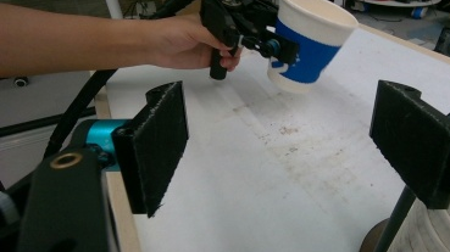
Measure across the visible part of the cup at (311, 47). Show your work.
Real size ≈ 6.9 cm
Endpoints: (277, 22), (330, 61)
Size in the image = √((330 - 277)² + (61 - 22)²) = 66 px
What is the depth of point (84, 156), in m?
0.067
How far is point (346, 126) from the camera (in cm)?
31.5
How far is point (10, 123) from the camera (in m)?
1.426
